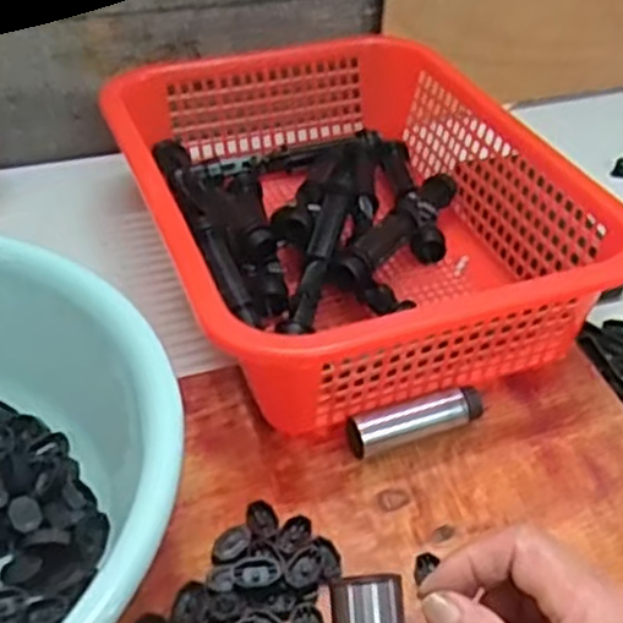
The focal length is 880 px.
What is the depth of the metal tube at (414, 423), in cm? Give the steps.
Edges: (347, 441), (481, 397)
Physical size ~ 7.7 cm
Size in the image = sqrt((481 - 347)**2 + (441 - 397)**2) = 141 px
Distance = focal length * physical size / size in the image = 880 * 7.7 / 141 = 48.1 cm
